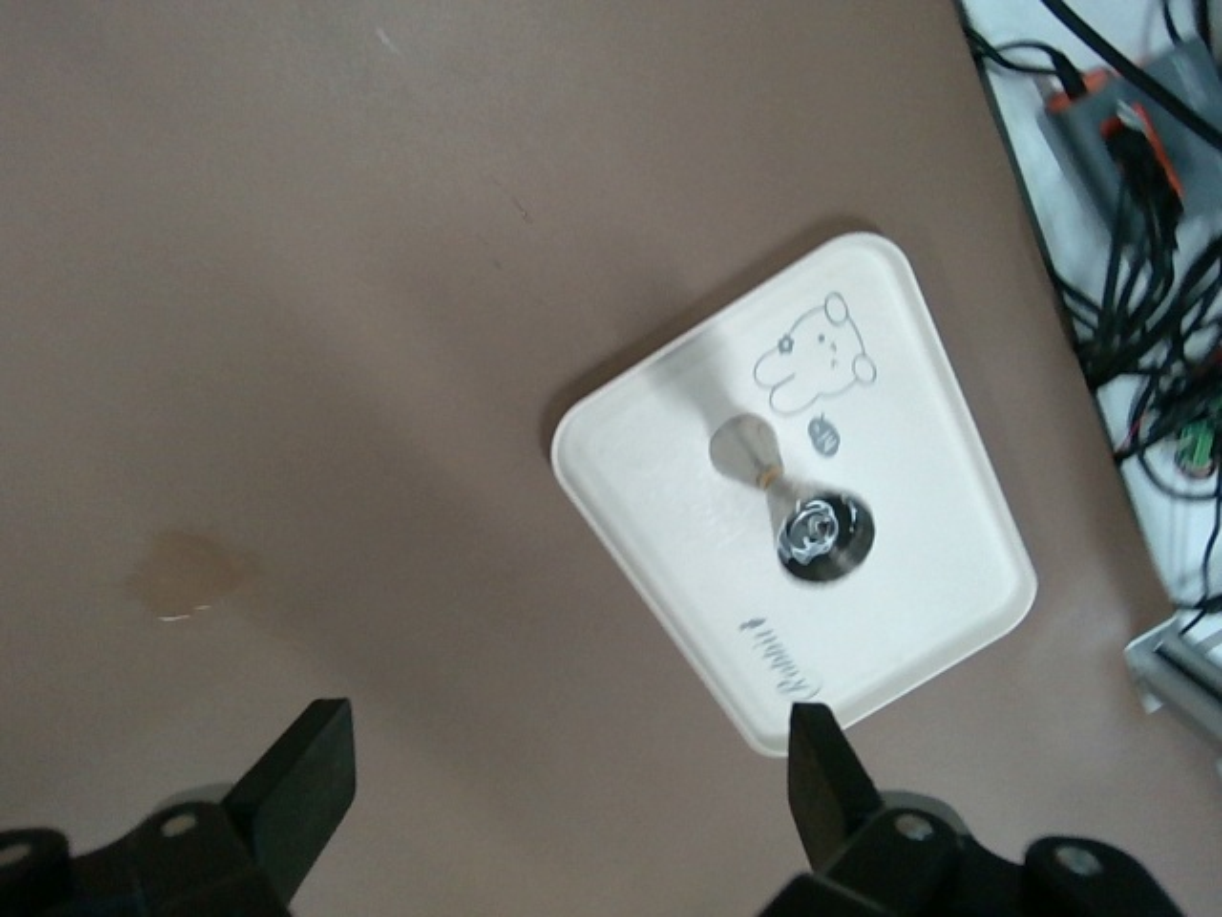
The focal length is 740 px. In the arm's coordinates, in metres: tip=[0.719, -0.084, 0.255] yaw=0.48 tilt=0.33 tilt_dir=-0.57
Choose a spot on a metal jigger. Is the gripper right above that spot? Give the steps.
Metal jigger: at (825, 526)
Going straight down, the gripper lands at: (514, 409)
Offset right in the image: about 0.130 m
Offset up in the image: about -0.030 m
Image right, in the arm's axes = (cos(yaw), sin(yaw)) = (cos(0.48), sin(0.48)) = (0.887, 0.462)
Image up, in the arm's axes = (-sin(yaw), cos(yaw)) = (-0.462, 0.887)
Move = offset right * image right + offset up * image up = 0.130 * (0.887, 0.462) + (-0.030) * (-0.462, 0.887) = (0.129, 0.033) m
Goal = tip + move = (0.719, -0.084) + (0.129, 0.033) = (0.848, -0.051) m
Length of the move = sqrt(0.129^2 + 0.033^2) = 0.133 m
Lined up (within 0.02 m)? 0.133 >= 0.02, so no
